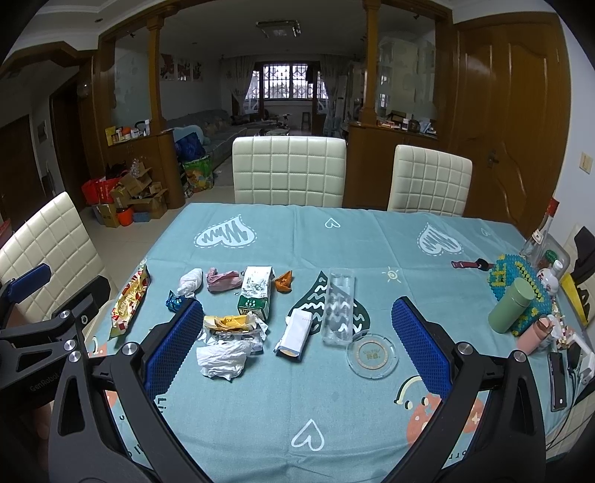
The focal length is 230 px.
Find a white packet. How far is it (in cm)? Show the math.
Position in the image: (294, 334)
Endpoints: (284, 330), (307, 338)
Size in pixels = sqrt((307 - 284)^2 + (338 - 330)^2) = 24 px
Real size: about 3.7 cm
Distance = focal length * real size / size in pixels = 230 * 3.7 / 24 = 35.5 cm
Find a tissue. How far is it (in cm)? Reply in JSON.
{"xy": [220, 359], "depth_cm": 28.1}
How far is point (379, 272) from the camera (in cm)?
48.6
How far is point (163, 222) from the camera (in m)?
2.061
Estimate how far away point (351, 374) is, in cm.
30.0
